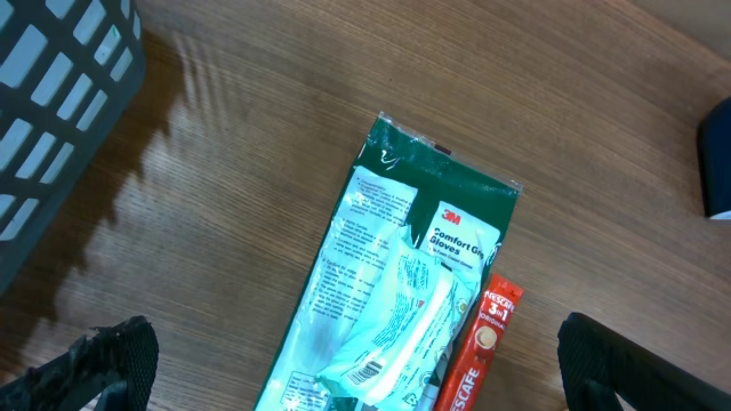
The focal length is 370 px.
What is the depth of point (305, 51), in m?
0.308
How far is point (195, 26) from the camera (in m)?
0.293
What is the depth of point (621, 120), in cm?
36.3
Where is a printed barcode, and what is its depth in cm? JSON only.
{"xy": [369, 371], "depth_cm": 24.0}
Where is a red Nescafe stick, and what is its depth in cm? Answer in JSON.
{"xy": [500, 297], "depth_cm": 30.3}
